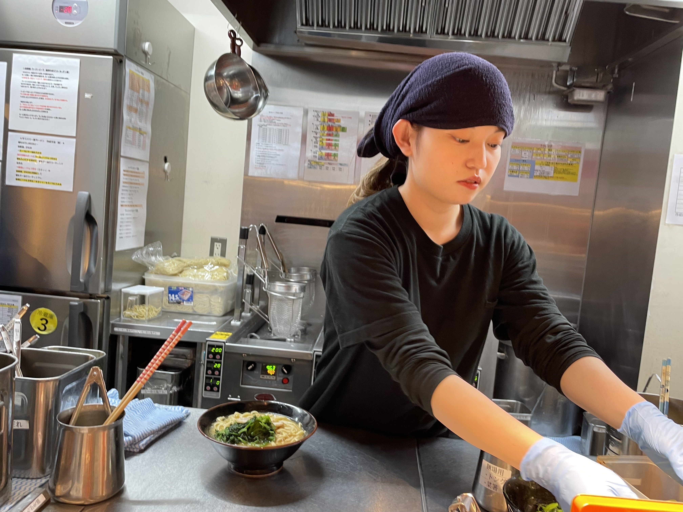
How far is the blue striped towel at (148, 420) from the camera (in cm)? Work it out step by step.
Endpoints: (107, 392), (190, 412)
Actual size ≈ 19.3 cm
Apparent size = sqrt((190 - 107)^2 + (412 - 392)^2) = 85 px
Focal length ≈ 550 px
Distance from the camera = focal length * actual size / apparent size = 550 * 19.3 / 85 = 124.9 cm
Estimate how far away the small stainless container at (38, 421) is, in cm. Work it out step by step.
Endpoints: (47, 346), (47, 476)
Actual size ≈ 23.6 cm
Apparent size = 476 - 346 = 130 px
Distance from the camera = focal length * actual size / apparent size = 550 * 23.6 / 130 = 99.8 cm
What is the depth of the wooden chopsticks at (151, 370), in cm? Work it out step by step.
Endpoints: (188, 320), (108, 424)
Actual size ≈ 24.0 cm
Apparent size = sqrt((188 - 108)^2 + (424 - 320)^2) = 131 px
Distance from the camera = focal length * actual size / apparent size = 550 * 24.0 / 131 = 100.8 cm
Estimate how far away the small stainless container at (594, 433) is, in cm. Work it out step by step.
Endpoints: (590, 413), (585, 455)
Actual size ≈ 14.3 cm
Apparent size = sqrt((590 - 585)^2 + (455 - 413)^2) = 42 px
Distance from the camera = focal length * actual size / apparent size = 550 * 14.3 / 42 = 187.3 cm
